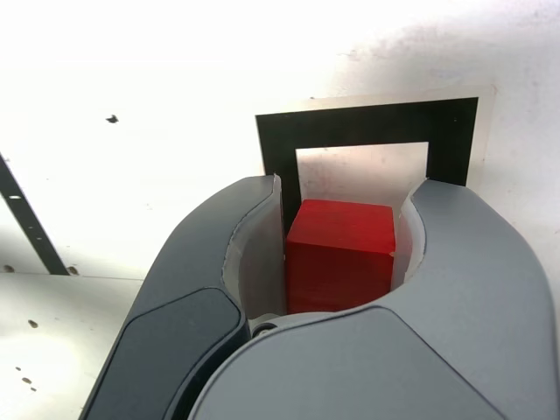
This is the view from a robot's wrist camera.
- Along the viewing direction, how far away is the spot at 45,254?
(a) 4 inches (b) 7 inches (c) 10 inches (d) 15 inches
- c
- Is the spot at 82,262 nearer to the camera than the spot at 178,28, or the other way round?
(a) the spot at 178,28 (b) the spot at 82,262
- a
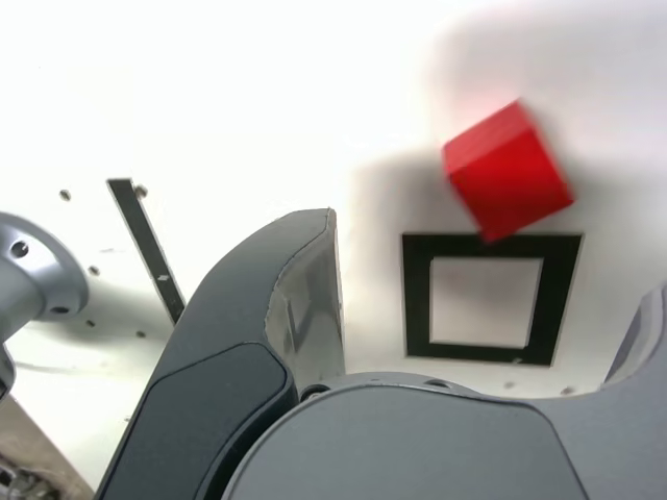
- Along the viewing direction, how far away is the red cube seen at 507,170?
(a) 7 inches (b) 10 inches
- a
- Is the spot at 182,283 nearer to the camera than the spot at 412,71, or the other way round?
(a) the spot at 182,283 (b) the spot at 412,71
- b
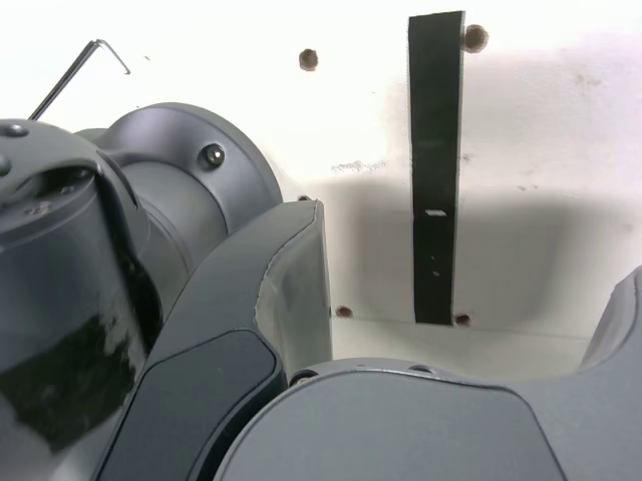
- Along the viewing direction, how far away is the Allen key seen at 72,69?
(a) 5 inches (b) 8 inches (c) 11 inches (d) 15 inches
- b
